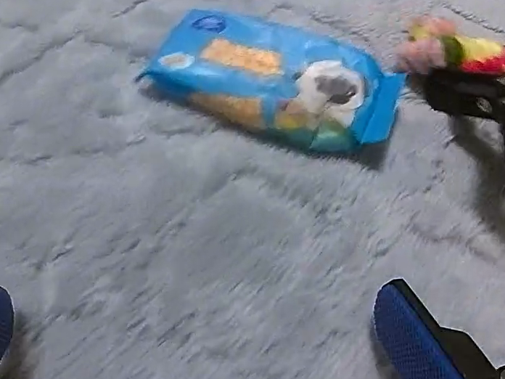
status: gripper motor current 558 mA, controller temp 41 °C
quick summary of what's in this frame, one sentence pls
A blue packet lies on a fluffy grey fabric surface, with blue and black gripper fingers at the bottom edge and a black object next to something pink, yellow and red at the upper right.
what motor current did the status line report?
558 mA
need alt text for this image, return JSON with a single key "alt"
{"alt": "Blue packet lying on a fluffy grey surface, seen from a gripper camera"}
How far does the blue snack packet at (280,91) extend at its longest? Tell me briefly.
I'd guess 9.4cm.
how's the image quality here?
It's soft and somewhat blurry, with fine detail and print hard to read.
